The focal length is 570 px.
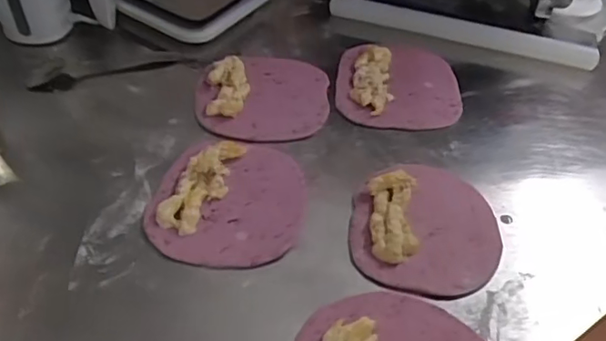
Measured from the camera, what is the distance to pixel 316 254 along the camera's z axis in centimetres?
48.2

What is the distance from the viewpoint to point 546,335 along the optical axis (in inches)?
17.39

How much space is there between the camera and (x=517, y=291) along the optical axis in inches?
18.38

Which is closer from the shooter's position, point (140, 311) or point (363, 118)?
point (140, 311)

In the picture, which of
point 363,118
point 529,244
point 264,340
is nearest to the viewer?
point 264,340

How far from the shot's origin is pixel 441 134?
59.2 centimetres

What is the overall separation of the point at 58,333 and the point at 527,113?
50.6cm

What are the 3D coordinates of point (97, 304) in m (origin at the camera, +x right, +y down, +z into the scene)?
(-0.157, 0.102, 0.436)

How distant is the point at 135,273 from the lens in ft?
1.493

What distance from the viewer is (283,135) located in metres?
0.570

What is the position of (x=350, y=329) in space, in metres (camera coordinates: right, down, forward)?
(0.035, 0.116, 0.416)

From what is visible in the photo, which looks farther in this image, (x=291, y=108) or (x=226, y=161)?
(x=291, y=108)

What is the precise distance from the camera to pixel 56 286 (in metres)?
0.442

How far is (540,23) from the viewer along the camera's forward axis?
0.730 m

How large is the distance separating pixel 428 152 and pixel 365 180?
0.086 m

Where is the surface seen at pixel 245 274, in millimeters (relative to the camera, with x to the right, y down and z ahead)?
(-47, 85, 465)

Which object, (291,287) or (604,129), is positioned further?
(604,129)

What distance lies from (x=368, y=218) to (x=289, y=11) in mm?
353

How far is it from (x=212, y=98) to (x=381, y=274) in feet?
0.859

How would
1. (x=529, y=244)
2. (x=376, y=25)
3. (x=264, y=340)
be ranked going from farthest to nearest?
(x=376, y=25), (x=529, y=244), (x=264, y=340)

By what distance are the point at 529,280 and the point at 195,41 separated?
433 millimetres

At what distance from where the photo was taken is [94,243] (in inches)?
18.58

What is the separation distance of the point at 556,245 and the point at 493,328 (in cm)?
11.2
